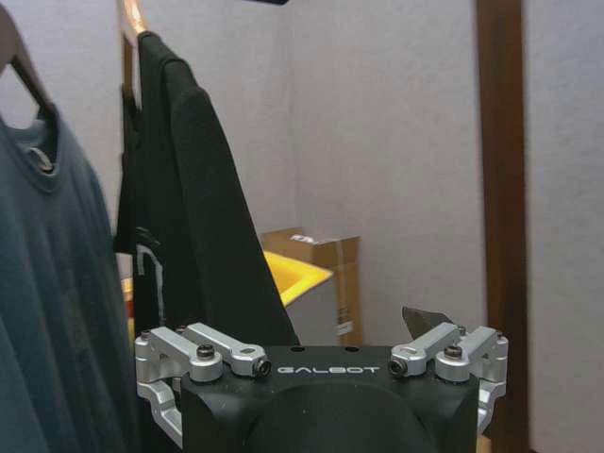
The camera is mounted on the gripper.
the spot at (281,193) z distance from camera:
156.5 centimeters
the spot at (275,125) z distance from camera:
151.7 centimeters
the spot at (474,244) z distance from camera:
92.5 centimeters
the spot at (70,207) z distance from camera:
40.3 centimeters
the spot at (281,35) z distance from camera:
149.4 centimeters
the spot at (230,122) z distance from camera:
140.4 centimeters
